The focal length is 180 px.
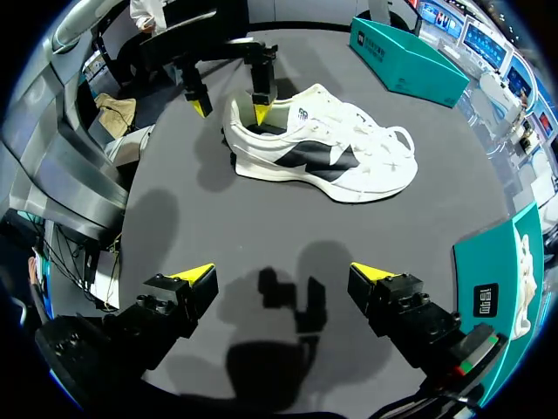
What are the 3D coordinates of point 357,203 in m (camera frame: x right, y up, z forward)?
(0.109, -0.004, 0.258)

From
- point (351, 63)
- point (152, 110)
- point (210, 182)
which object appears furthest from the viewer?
point (152, 110)

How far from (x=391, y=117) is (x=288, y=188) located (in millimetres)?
294

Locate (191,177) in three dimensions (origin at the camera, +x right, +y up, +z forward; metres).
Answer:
(-0.158, 0.041, 0.290)

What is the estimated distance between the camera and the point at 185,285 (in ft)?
0.223

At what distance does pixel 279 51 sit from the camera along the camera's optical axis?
48.1cm

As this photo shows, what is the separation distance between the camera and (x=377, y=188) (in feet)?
0.816

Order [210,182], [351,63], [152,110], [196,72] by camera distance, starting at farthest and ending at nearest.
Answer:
[152,110]
[351,63]
[210,182]
[196,72]

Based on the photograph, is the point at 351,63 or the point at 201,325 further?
the point at 351,63

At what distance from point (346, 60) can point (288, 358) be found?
0.738m

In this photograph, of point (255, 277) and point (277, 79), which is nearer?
point (255, 277)

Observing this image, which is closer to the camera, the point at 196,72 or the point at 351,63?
the point at 196,72

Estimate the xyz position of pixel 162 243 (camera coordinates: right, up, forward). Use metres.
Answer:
(-0.194, -0.067, 0.246)

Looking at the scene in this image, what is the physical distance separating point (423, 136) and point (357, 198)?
0.257 m

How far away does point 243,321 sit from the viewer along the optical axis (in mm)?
201

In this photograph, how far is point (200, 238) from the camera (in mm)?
249

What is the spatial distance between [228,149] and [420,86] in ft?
1.739

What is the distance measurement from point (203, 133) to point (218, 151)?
69 millimetres

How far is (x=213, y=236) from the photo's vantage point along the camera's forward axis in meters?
0.249

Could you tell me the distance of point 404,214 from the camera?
0.809 ft

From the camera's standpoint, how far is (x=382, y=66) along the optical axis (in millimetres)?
362

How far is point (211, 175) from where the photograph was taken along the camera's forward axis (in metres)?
0.290

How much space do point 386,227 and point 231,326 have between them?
0.850 feet
